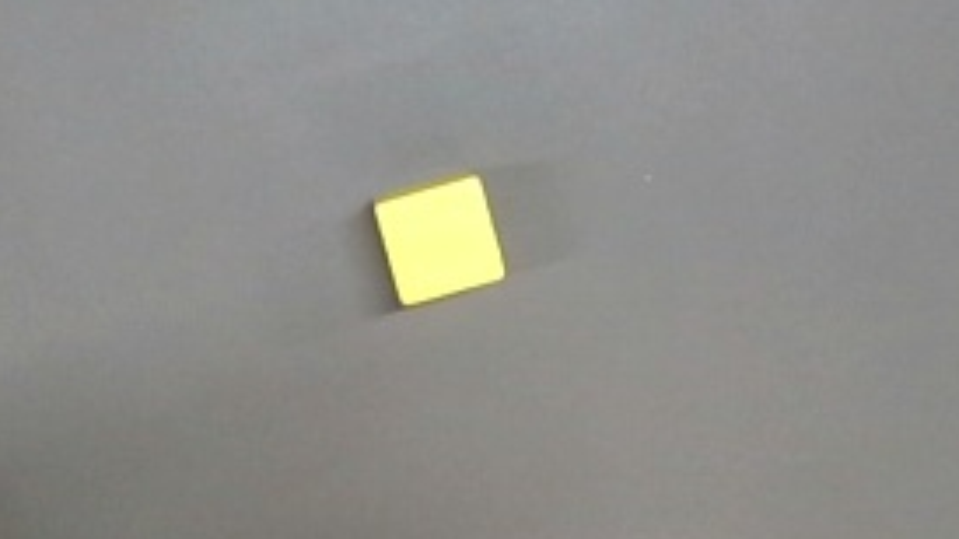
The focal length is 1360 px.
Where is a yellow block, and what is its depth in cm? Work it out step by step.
Position in the image: (435, 232)
Opposite edges: (425, 186), (454, 290)
Apparent size = √((454 − 425)² + (290 − 186)²) = 108 px
True size ≈ 5.0 cm
Distance = focal length × true size / apparent size = 1360 × 5.0 / 108 = 63.0 cm
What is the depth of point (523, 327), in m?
0.68
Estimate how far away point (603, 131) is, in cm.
67.1
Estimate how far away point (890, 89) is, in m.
0.68
